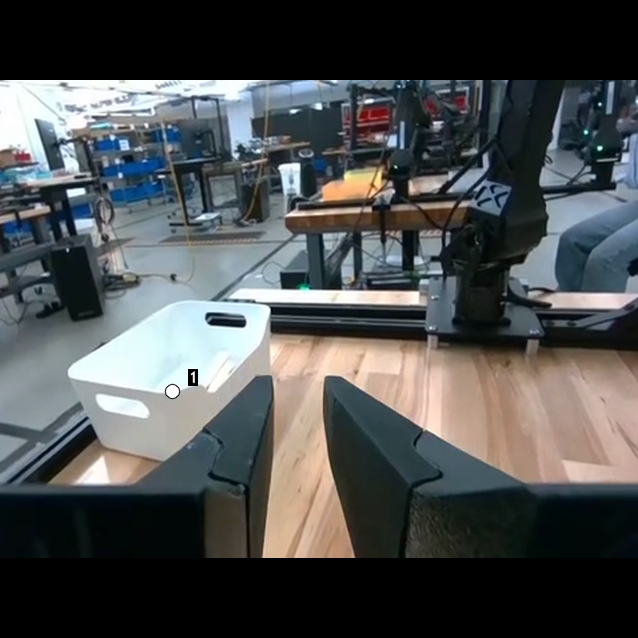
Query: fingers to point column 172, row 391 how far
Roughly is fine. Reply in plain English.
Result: The distance separating point column 172, row 391 from the fingertips is 0.25 m.
